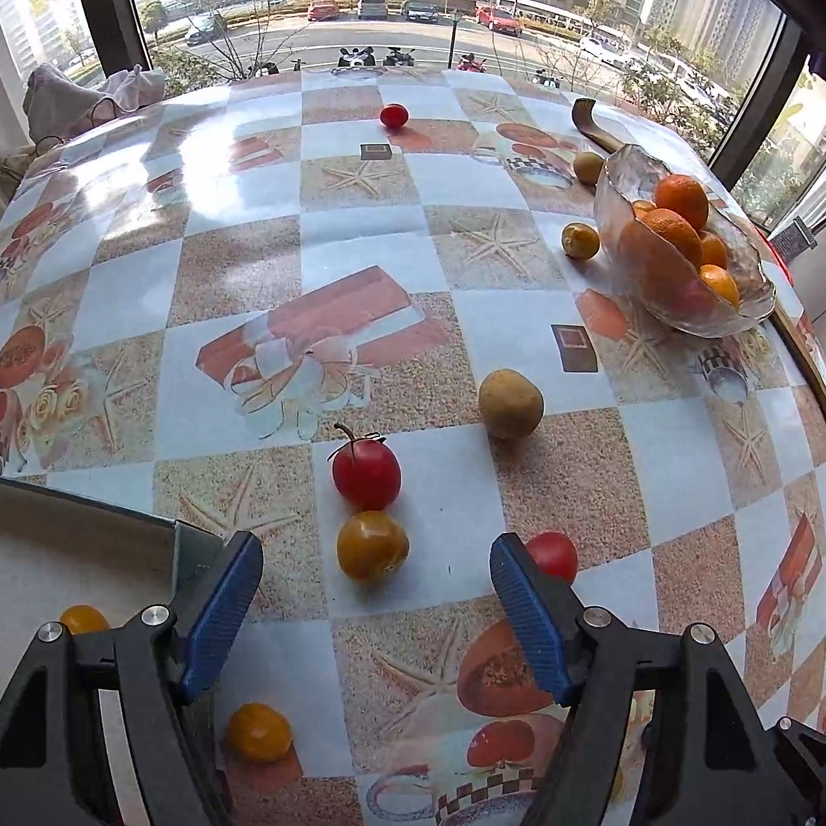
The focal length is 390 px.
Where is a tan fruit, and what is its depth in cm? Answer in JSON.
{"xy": [508, 403], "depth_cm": 12.7}
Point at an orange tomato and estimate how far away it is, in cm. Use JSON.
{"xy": [372, 547], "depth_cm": 11.1}
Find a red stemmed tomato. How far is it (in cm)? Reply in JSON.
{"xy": [365, 472], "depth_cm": 12.1}
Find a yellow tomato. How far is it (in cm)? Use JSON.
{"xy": [258, 732], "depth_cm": 9.3}
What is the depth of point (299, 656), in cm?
11.7
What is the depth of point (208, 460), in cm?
14.0
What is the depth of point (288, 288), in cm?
16.6
